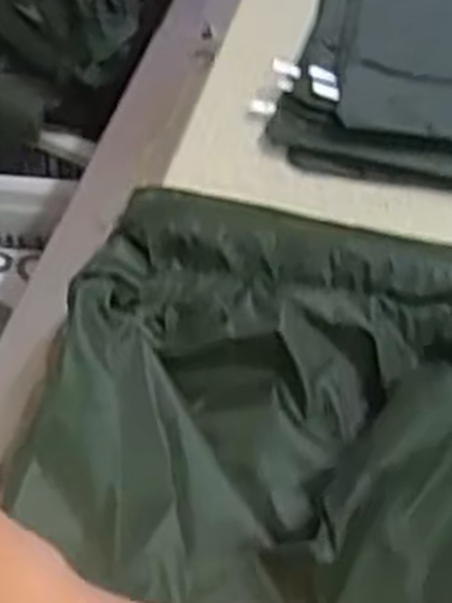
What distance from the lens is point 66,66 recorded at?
1.282m

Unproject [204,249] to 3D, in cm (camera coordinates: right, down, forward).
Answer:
(-1.2, -2.9, 56.6)

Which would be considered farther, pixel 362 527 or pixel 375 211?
pixel 375 211

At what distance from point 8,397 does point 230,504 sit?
0.450 ft

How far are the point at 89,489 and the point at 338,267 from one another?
17.5cm

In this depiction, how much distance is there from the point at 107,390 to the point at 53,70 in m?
0.891

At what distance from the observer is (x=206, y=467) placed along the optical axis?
19.08 inches

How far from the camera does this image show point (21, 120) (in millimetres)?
1263

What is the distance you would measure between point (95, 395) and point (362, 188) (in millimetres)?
256

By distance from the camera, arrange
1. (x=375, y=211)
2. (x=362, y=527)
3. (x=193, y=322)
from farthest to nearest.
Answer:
(x=375, y=211), (x=193, y=322), (x=362, y=527)

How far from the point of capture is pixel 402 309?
0.538 metres

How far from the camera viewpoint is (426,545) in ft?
1.453

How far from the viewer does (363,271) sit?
0.540m

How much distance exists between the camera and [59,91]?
4.214ft

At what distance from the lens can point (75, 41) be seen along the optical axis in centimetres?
127.4

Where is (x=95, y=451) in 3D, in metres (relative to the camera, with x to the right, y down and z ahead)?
(-0.058, 0.067, 0.470)

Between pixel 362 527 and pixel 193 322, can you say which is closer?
pixel 362 527

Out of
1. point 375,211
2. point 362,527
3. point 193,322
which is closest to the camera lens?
point 362,527

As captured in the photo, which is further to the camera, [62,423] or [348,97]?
[348,97]

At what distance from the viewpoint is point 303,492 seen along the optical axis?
48.4 centimetres

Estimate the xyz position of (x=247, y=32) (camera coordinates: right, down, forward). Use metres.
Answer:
(0.028, -0.348, 1.320)

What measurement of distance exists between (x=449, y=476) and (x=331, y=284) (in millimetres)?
129
